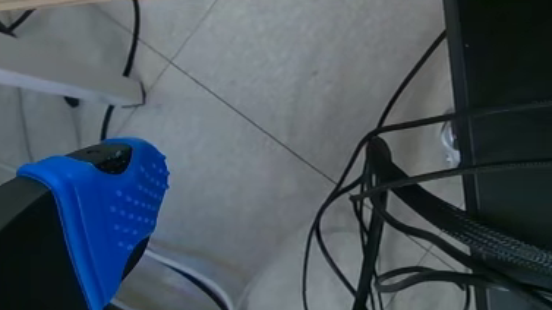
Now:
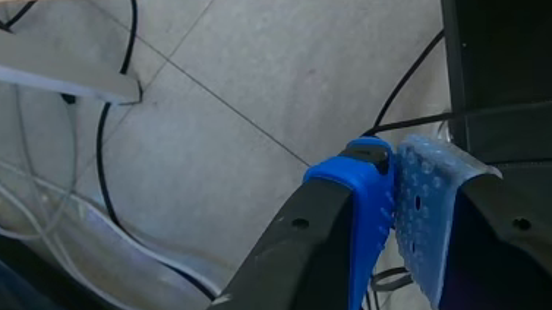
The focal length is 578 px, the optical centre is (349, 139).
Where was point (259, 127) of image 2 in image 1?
[262, 129]
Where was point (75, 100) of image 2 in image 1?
[78, 103]
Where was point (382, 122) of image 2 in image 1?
[385, 122]
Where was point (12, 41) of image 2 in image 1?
[15, 45]
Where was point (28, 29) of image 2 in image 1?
[31, 34]
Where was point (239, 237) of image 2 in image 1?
[243, 239]
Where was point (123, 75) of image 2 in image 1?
[126, 77]
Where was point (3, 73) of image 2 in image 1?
[7, 78]
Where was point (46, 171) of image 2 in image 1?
hidden
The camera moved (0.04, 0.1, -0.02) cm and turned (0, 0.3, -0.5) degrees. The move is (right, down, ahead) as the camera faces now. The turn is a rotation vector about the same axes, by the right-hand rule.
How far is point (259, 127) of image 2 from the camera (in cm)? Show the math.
Match in image 1: (262, 129)
Lens distortion: small
Without the rotation = (262, 129) rotated by (0, -0.3, 0.5) degrees = (259, 128)
Shift in y = 128 - 127 = 1 px, too small to triangulate
Depth ≈ 78.9 cm
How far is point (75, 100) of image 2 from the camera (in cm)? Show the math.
Match in image 1: (78, 103)
Lens distortion: small
Without the rotation = (78, 103) rotated by (0, -0.3, 0.5) degrees = (75, 101)
Shift in y = 101 - 100 = 1 px, too small to triangulate
Depth ≈ 78.1 cm
